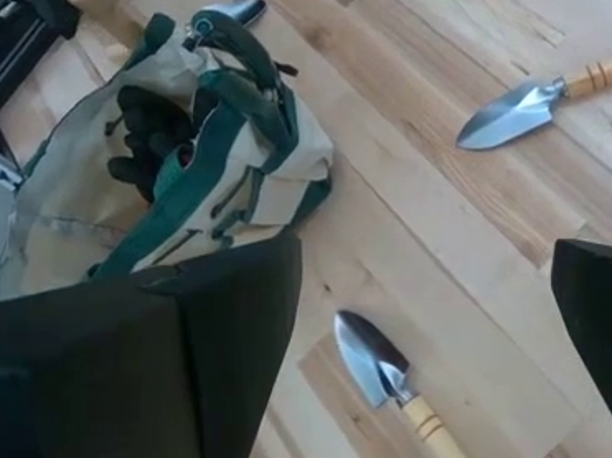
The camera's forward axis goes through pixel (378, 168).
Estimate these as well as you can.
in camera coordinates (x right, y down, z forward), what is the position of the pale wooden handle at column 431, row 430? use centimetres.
(3.3, 16.3, 33.5)

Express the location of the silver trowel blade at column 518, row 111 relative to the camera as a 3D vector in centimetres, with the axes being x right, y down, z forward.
(9.6, -4.1, 37.0)

